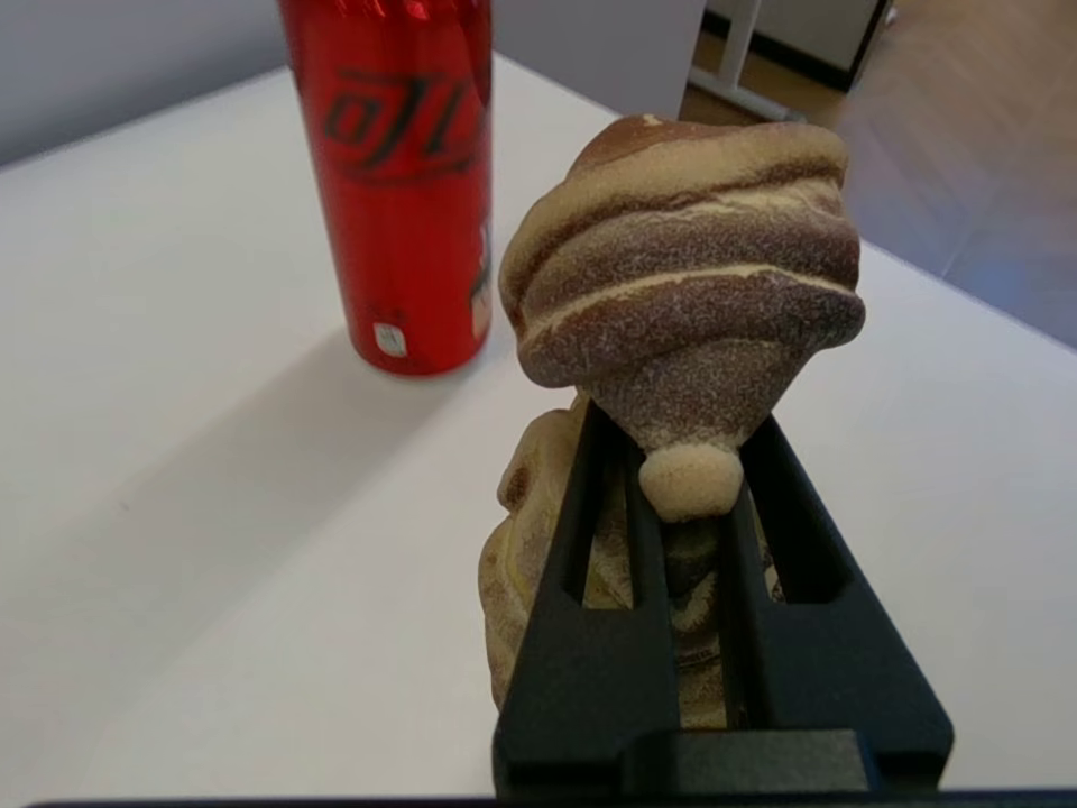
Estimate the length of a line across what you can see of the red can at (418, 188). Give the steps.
Actual size ≈ 5.2 cm
Edges: (317, 190), (490, 187)
Size in the image = √((490 − 317)² + (190 − 187)²) = 173 px
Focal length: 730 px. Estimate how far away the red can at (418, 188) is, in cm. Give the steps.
Distance = focal length × actual size ÷ size in the image = 730 × 5.2 ÷ 173 = 21.9 cm
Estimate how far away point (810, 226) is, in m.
0.092
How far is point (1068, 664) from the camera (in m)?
0.250
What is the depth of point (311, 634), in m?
0.215
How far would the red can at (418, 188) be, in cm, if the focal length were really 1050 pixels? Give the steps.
Distance = focal length × actual size ÷ size in the image = 1050 × 5.2 ÷ 173 = 31.6 cm
